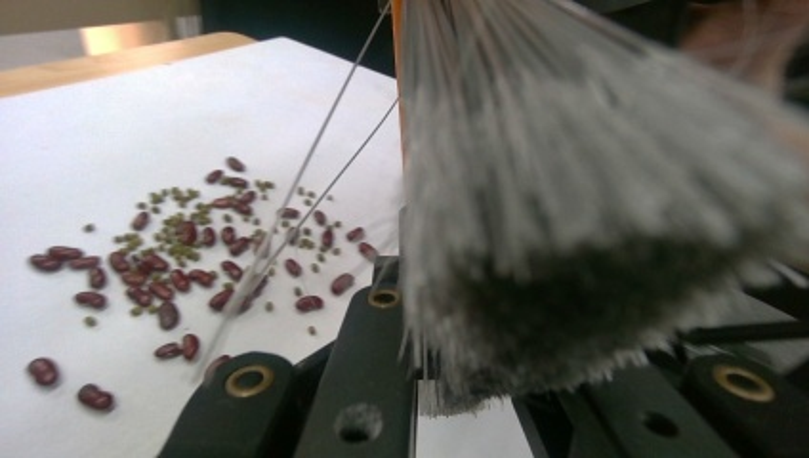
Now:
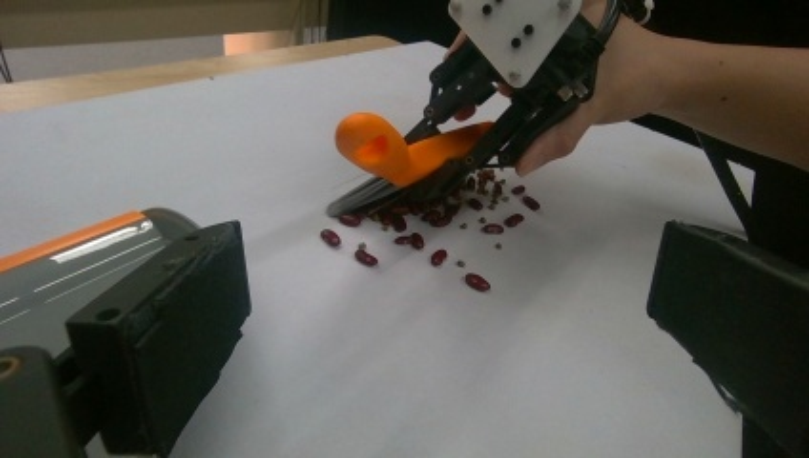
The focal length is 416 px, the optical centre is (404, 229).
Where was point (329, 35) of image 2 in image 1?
[204, 25]
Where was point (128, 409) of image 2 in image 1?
on the gripper
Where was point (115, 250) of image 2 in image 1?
out of view
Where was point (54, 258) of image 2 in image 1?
out of view
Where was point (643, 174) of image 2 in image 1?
hidden
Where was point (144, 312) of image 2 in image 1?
on the gripper
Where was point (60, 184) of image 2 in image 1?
out of view
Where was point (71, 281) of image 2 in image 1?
out of view
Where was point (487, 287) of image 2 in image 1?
hidden
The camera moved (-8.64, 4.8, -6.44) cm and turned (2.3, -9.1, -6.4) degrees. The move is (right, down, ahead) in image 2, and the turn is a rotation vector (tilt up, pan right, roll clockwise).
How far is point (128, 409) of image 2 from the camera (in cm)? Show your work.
Same point in image 1: it moves with the camera, so can't triangulate
Depth ≈ 5.9 cm
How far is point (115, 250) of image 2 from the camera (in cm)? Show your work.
Same point in image 1: out of view, so can't triangulate
Depth ≈ 21.6 cm
